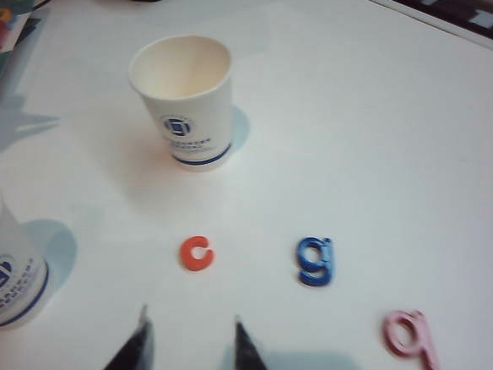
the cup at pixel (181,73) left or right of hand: left
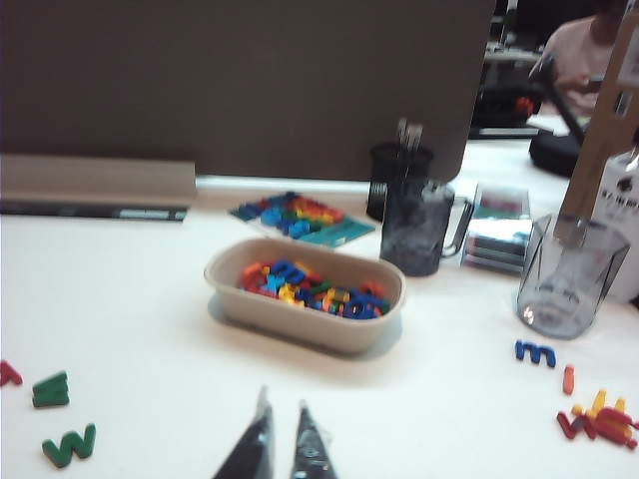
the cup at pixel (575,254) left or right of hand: right
